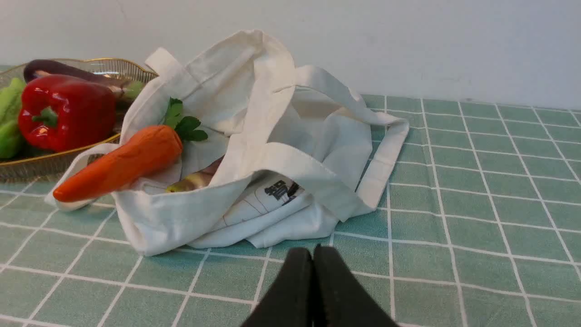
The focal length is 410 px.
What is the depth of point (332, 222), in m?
0.351
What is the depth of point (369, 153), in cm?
43.4
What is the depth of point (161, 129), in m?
0.358
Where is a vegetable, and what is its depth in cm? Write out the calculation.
Position in the image: (67, 114)
Edge pixels: (61, 150), (73, 76)
Size in the image = sqrt((73 - 61)^2 + (150 - 76)^2) = 75 px
Real size ≈ 7.5 cm
Depth = focal length * real size / size in the image = 410 * 7.5 / 75 = 41.0 cm
